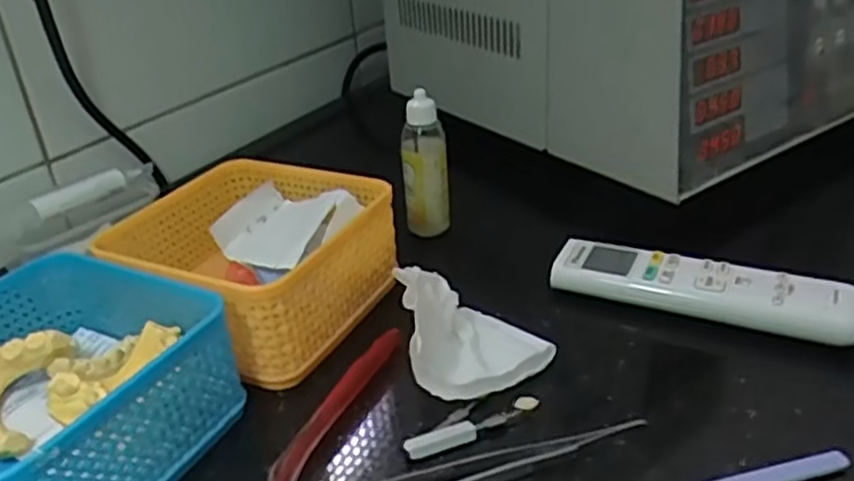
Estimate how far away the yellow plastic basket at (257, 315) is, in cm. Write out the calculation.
Edge pixels: (117, 222), (306, 378)
Physical span: about 14.5 cm
Span in pixels = sqrt((306 - 117)^2 + (378 - 222)^2) = 245 px
Focal length: about 740 px
Depth = focal length * physical span / span in pixels = 740 * 14.5 / 245 = 43.8 cm
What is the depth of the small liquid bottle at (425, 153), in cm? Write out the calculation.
Edge pixels: (418, 87), (430, 237)
Physical span: about 11.1 cm
Span in pixels = sqrt((430 - 418)^2 + (237 - 87)^2) = 150 px
Depth = focal length * physical span / span in pixels = 740 * 11.1 / 150 = 54.8 cm
